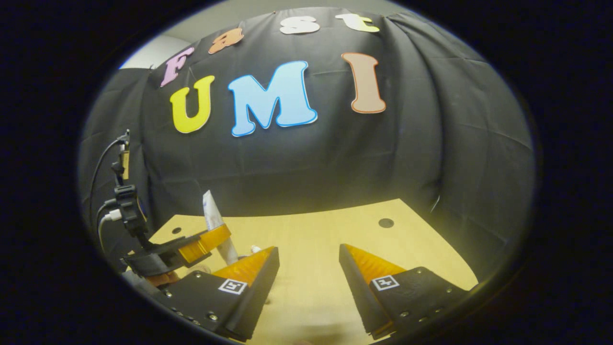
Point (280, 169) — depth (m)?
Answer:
0.583 metres
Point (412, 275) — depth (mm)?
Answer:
59 millimetres
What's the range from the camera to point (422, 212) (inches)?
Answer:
24.0 inches
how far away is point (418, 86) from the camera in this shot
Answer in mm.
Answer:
428 millimetres
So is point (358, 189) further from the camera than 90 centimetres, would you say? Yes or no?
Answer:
no
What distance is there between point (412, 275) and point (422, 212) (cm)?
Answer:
77.2 centimetres
